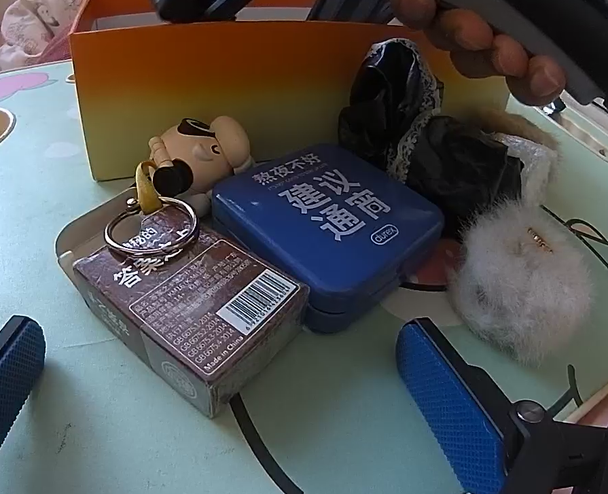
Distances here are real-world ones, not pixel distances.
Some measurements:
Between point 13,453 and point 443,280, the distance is 14.7 cm.
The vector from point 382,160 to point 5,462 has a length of 16.2 cm.
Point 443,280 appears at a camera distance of 15.0 cm.
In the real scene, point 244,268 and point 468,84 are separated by 15.6 cm, point to point.
